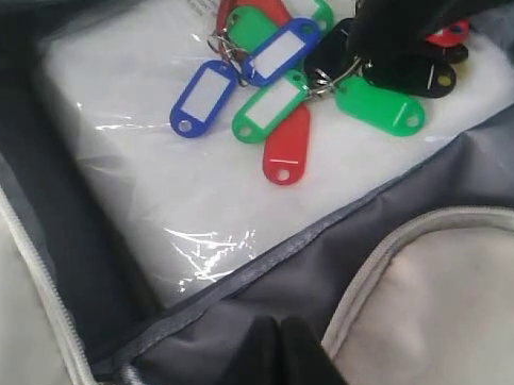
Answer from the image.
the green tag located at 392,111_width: 1.8 centimetres
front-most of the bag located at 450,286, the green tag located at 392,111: The bag
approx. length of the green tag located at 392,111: 4.5 centimetres
